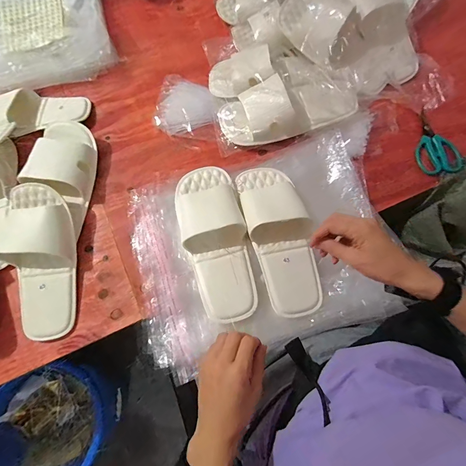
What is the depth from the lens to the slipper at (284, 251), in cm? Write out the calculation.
Edge pixels: (259, 167), (308, 314)
Physical size parallel to the image plane ≈ 26.8 cm
Size in the image = sqrt((308 - 259)^2 + (314 - 167)^2) = 155 px
Focal length ≈ 290 px
Depth = focal length * physical size / size in the image = 290 * 26.8 / 155 = 50.1 cm
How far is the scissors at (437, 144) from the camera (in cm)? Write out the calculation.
Edge pixels: (419, 116), (464, 168)
Physical size parallel to the image plane ≈ 14.1 cm
Size in the image = sqrt((464 - 419)^2 + (168 - 116)^2) = 69 px
Depth = focal length * physical size / size in the image = 290 * 14.1 / 69 = 59.3 cm
